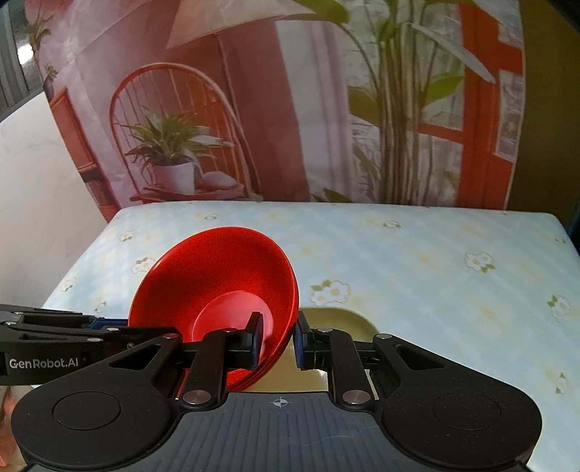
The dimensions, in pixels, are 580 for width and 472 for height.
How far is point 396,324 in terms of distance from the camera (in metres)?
0.26

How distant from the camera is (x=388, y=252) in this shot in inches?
13.28

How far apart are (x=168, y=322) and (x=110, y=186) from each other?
0.83 meters

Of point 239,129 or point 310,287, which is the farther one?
point 239,129

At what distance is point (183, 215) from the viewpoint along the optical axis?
0.53 meters

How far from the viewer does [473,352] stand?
207mm

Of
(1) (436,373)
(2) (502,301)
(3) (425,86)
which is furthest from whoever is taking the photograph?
(3) (425,86)

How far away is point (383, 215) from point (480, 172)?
0.661 ft

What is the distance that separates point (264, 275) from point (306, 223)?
0.27 metres

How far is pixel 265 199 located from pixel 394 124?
0.33 metres

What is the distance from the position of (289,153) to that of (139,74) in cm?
39.3

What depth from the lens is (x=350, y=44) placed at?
0.31m

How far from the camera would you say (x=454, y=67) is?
26.3 centimetres

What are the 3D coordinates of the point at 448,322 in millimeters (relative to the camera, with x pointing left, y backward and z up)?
(-181, -240, -73)

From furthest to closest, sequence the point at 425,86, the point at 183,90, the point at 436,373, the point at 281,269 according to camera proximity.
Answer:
the point at 183,90
the point at 425,86
the point at 281,269
the point at 436,373

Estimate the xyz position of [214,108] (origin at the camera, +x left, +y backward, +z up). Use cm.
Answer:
(12.5, -46.8, 28.6)

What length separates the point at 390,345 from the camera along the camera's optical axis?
82mm

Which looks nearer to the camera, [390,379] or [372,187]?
[390,379]

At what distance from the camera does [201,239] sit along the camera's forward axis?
6.90 inches

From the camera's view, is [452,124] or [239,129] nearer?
[452,124]

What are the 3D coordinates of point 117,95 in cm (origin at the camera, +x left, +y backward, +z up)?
(40.2, -50.1, 39.5)

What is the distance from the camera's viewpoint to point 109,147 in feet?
2.12

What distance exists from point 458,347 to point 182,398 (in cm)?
26.6
